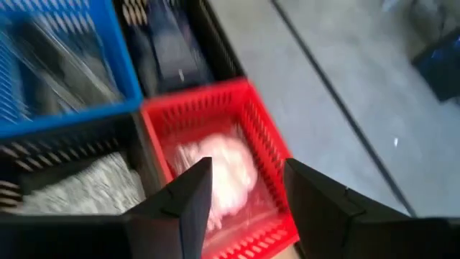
In the wrist view, how should the gripper be shifted to sit in line with the blue bin at (x=128, y=68)? Tell me briefly.
Answer: About 98 millimeters to the left and 34 millimeters up.
Please estimate how far the red bin at (x=267, y=147) lies ahead of the gripper tips along its pointing axis. Tell me briefly.
Answer: 120 millimeters more.
Lateral shift needed to align the end effector with the back black bin at (x=219, y=50)? Tell me briefly.
Answer: It's 21 millimeters to the left.
